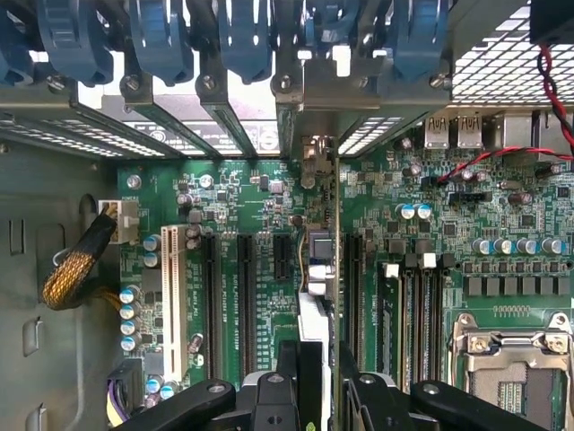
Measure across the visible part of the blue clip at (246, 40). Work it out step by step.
Real size ≈ 1.1 cm
Opposite edges: (220, 43), (268, 38)
Size in the image = √((268 - 220)² + (43 - 38)²) = 48 px
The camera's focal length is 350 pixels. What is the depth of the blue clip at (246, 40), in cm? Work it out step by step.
Distance = focal length · real size / size in the image = 350 · 1.1 / 48 = 8.0 cm
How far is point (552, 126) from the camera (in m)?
0.17
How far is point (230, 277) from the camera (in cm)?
20.6
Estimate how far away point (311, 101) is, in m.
0.09
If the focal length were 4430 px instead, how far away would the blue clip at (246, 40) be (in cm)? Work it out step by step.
Distance = focal length · real size / size in the image = 4430 · 1.1 / 48 = 101.5 cm
